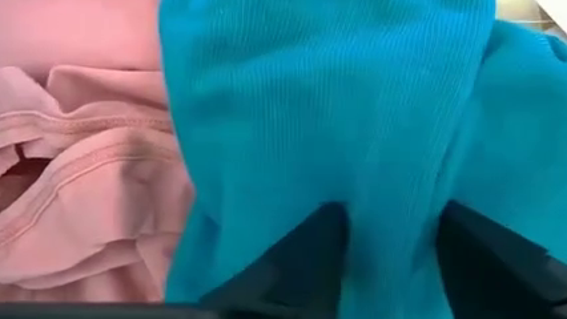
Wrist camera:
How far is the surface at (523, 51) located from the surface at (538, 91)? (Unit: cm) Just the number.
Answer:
1.1
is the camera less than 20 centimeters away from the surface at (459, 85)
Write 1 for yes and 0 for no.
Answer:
1
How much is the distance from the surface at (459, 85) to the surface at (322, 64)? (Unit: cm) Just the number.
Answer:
3.4
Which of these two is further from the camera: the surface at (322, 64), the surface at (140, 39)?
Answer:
surface at (140, 39)
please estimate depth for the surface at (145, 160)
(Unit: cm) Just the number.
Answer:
13.3
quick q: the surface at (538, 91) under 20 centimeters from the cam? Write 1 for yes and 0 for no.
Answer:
1
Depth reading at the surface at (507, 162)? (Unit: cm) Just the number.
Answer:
10.2
